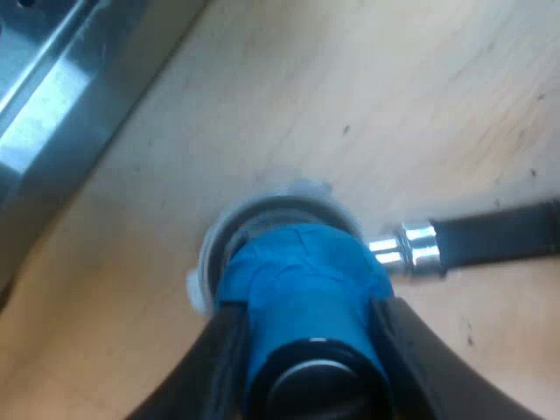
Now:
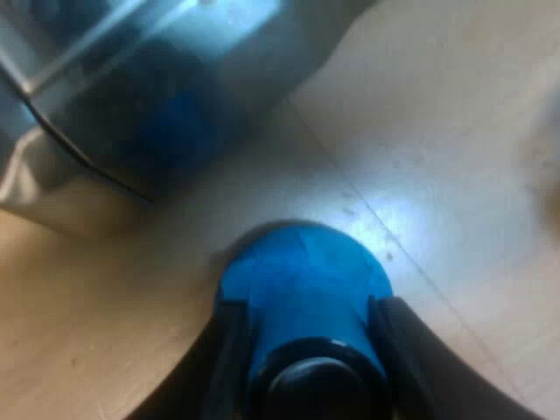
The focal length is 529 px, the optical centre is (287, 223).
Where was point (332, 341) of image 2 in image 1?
moved
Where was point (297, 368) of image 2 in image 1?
moved
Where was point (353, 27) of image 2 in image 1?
[27, 283]
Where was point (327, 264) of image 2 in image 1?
moved
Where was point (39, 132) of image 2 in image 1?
out of view
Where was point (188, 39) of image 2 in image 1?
out of view
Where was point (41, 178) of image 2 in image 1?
out of view
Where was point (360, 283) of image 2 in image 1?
moved
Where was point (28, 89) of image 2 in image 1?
out of view
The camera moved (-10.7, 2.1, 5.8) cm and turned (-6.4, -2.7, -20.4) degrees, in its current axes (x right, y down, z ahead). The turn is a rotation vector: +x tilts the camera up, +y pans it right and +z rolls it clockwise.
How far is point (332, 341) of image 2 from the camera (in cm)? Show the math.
Same point in image 1: it moved, so can't triangulate
Depth ≈ 8.5 cm
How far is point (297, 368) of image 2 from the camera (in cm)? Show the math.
Same point in image 1: it moved, so can't triangulate
Depth ≈ 8.3 cm
